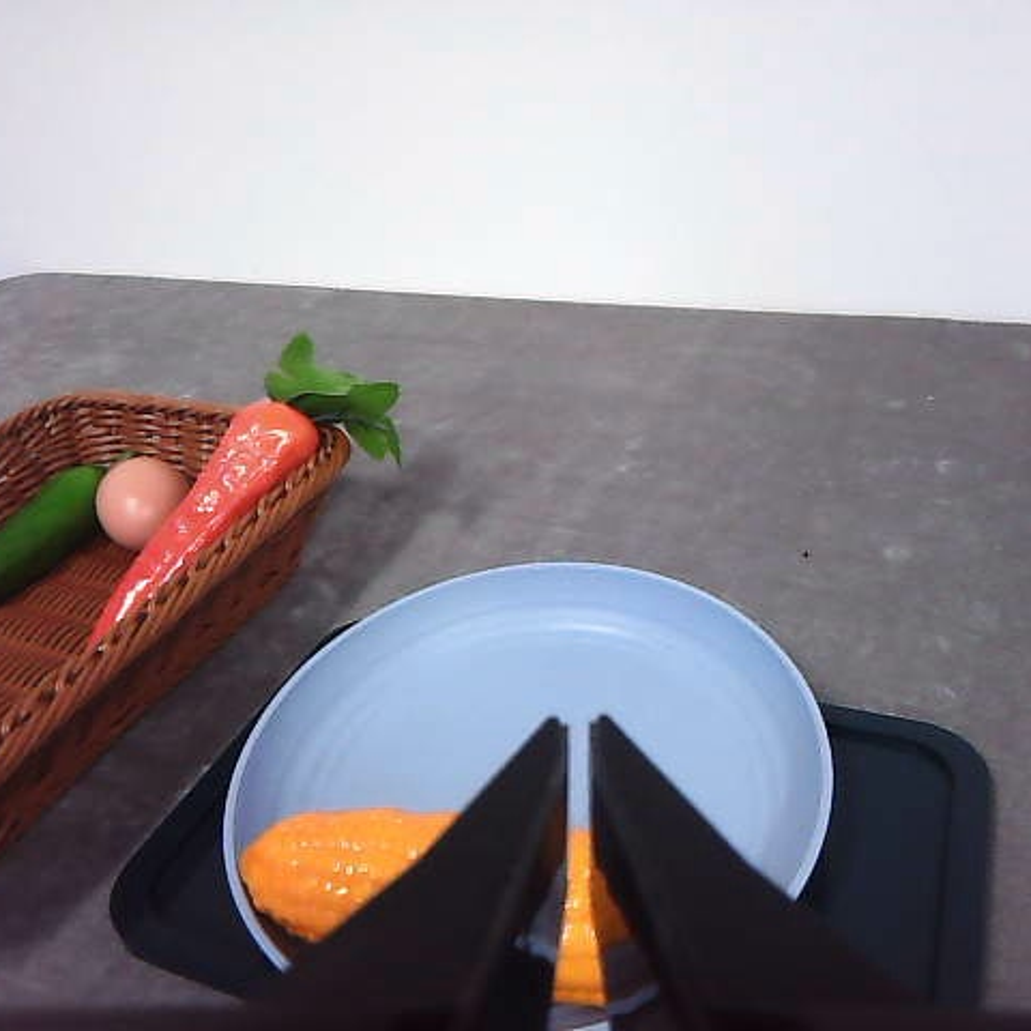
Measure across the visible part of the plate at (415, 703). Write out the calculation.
Physical span ≈ 19.7 cm
Edges: (228, 790), (817, 707)
Span in the image = √((817 − 228)² + (790 − 707)²) = 595 px
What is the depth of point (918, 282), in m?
0.640
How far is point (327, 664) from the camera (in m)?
0.371
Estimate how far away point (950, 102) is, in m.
0.575
